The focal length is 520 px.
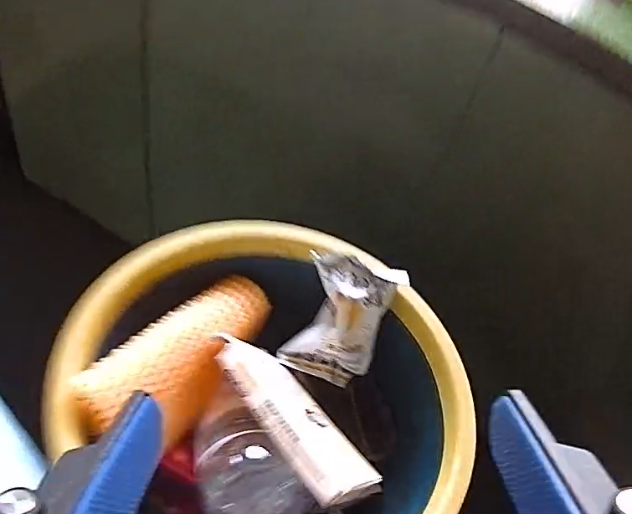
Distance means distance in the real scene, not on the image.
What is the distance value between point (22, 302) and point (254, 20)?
0.719m

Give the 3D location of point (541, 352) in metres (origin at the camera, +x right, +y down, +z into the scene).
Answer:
(0.303, 0.128, 0.639)

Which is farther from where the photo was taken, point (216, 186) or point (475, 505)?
point (475, 505)

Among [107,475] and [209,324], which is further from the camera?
[209,324]

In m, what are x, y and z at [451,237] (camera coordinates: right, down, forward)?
(0.157, -0.023, 0.585)

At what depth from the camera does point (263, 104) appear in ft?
1.907

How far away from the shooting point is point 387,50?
463mm

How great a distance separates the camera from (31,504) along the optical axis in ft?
0.225

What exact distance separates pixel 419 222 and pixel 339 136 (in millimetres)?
136

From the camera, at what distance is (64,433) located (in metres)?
0.217

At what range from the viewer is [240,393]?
0.256m

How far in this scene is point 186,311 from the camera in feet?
0.944

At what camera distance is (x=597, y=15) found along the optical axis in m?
0.387

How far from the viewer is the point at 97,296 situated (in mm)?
265

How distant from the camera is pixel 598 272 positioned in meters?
0.508

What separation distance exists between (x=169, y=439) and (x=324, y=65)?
39.6cm

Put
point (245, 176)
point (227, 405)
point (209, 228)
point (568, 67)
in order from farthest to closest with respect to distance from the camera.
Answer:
point (245, 176) > point (568, 67) > point (209, 228) > point (227, 405)

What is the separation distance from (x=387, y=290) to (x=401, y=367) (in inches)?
2.08

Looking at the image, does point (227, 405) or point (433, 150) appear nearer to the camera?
point (227, 405)

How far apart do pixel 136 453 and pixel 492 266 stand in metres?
0.544

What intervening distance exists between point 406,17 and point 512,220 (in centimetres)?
24.0

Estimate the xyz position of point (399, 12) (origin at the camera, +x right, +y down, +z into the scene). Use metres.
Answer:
(0.075, -0.224, 0.429)

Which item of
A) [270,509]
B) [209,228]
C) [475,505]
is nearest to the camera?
[270,509]
